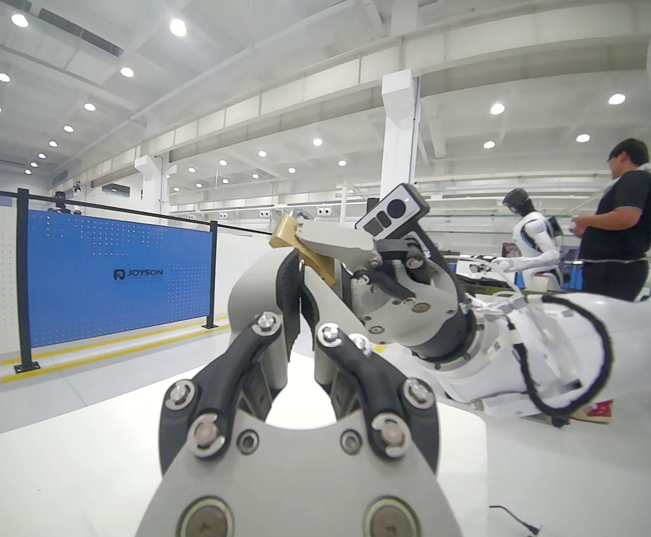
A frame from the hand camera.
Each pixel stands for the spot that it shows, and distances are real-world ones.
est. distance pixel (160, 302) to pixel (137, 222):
0.72 m.
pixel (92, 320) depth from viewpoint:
1.76 m.
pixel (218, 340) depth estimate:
2.28 m.
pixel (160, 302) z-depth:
2.19 m.
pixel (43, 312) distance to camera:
1.51 m.
